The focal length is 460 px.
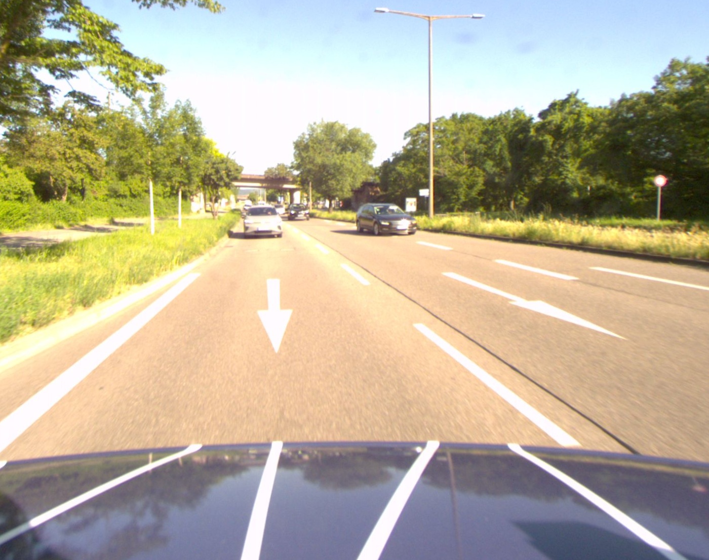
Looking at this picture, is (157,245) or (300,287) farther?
(157,245)

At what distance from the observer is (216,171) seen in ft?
112

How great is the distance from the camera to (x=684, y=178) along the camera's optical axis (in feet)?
136

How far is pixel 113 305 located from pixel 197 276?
393 centimetres

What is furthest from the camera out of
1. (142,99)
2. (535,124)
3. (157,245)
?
(535,124)

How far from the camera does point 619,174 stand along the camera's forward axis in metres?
35.4

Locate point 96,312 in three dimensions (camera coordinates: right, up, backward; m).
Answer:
(-3.78, -0.49, -6.30)

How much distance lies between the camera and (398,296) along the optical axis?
388 inches

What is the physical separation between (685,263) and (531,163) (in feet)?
132

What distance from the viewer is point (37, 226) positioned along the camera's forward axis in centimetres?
2231

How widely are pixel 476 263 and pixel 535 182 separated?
1509 inches

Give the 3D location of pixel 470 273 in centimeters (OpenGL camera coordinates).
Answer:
(294, 25, -1319)

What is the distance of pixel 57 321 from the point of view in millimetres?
5467

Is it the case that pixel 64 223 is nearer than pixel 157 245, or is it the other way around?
pixel 157 245

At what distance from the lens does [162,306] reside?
7.69 m

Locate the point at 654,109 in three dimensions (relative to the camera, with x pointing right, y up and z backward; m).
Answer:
(20.38, 12.05, -34.68)

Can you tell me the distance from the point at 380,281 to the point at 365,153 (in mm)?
36907

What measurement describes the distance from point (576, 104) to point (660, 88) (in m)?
9.52

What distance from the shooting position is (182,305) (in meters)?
7.81

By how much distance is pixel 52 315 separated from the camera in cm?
559

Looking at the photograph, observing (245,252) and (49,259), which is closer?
(49,259)

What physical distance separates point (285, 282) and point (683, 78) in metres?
37.5

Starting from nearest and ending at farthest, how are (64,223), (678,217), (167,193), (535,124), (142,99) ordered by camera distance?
(142,99) → (64,223) → (678,217) → (167,193) → (535,124)
